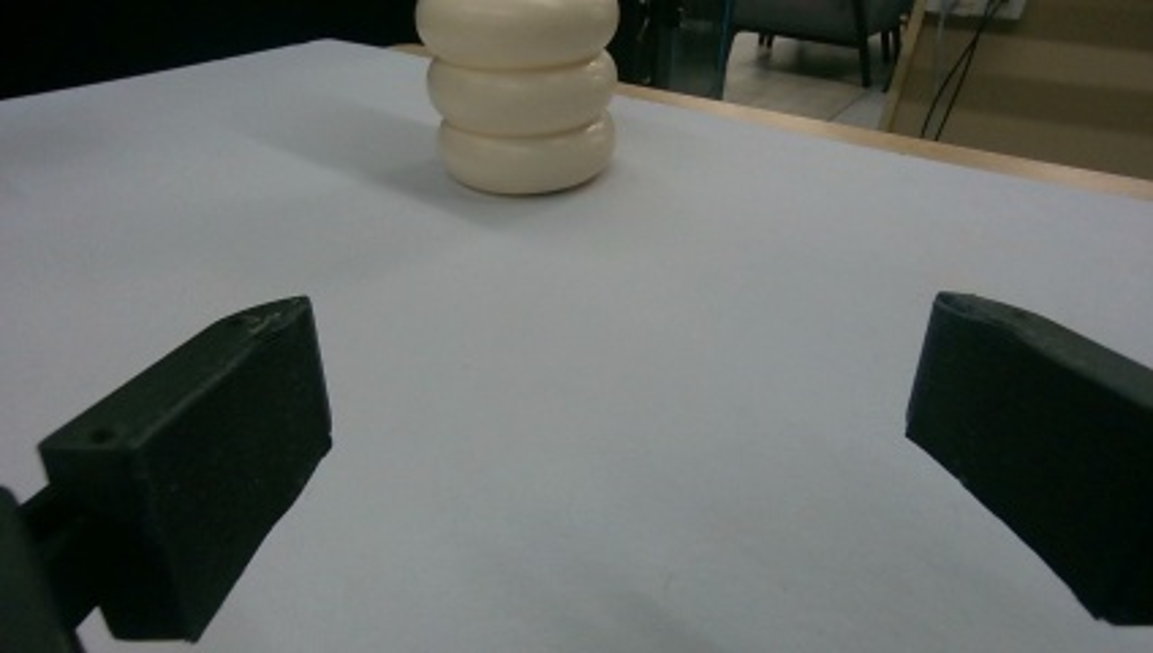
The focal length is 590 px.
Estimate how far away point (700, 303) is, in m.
0.241
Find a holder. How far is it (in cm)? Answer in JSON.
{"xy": [520, 91], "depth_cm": 28.9}
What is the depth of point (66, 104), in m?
0.464
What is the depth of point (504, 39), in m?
0.275
